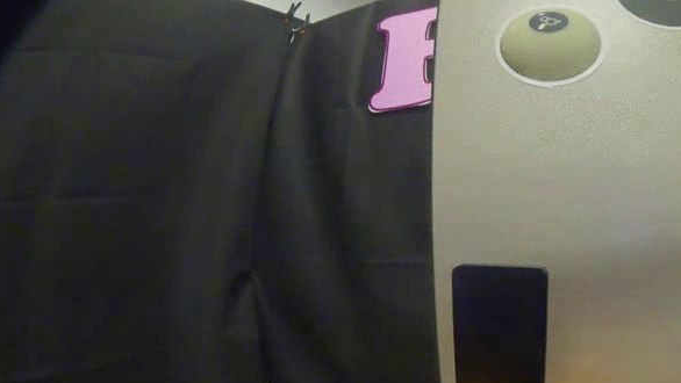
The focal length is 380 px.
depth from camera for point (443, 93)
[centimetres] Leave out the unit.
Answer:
15
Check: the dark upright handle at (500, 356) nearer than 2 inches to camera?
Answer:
no
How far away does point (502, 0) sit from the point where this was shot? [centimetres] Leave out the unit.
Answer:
14
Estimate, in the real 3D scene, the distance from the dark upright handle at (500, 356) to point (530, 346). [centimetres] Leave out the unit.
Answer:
1
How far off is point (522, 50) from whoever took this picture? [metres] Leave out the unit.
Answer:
0.13
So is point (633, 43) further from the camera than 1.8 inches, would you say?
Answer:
yes
